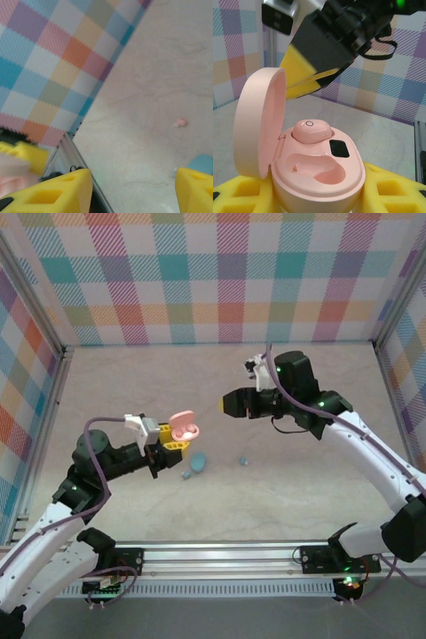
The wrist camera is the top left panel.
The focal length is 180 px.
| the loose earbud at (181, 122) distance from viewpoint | 39.6 cm |
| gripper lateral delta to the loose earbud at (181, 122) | 11.0 cm right |
